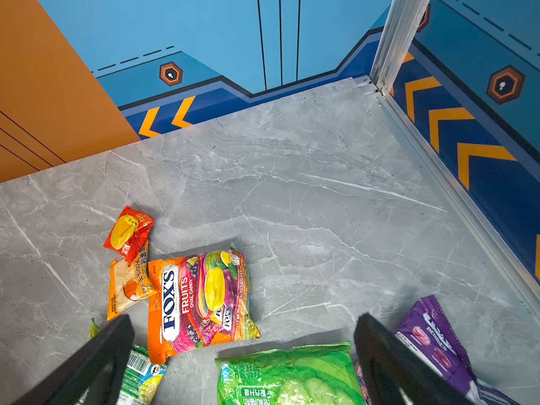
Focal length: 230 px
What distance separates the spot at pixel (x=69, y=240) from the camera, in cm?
Approximately 40.0 cm
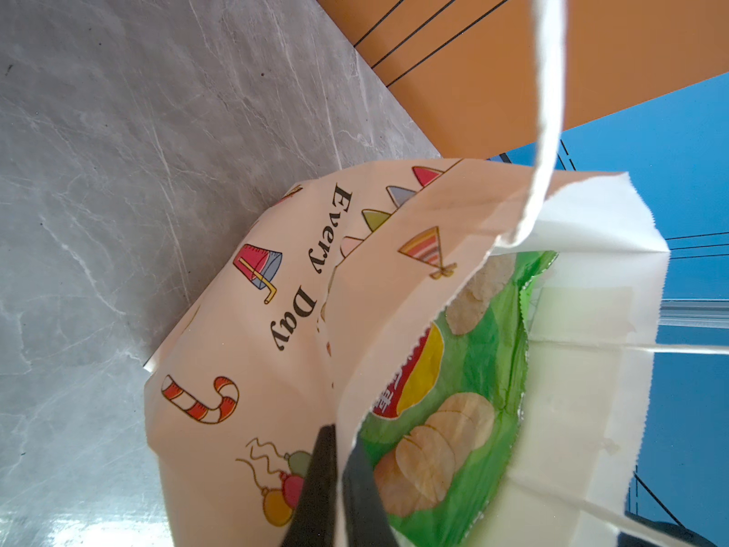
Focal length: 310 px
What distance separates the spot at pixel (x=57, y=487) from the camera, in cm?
Approximately 19.9 cm
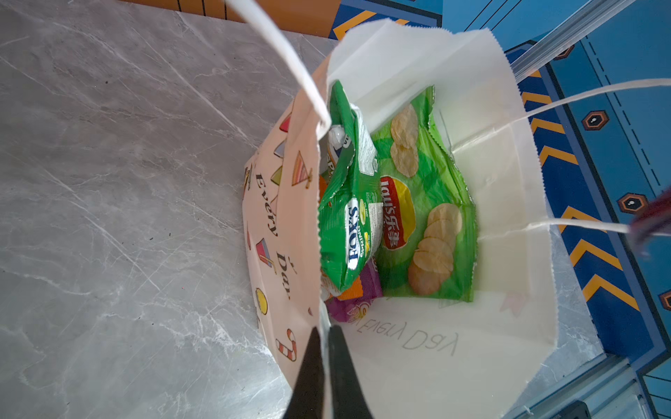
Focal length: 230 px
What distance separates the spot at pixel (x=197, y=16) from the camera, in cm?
Approximately 39.9 cm
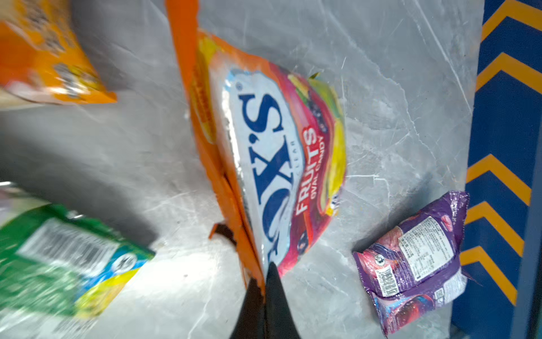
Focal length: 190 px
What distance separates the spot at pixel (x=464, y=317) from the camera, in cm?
Approximately 38.1 cm
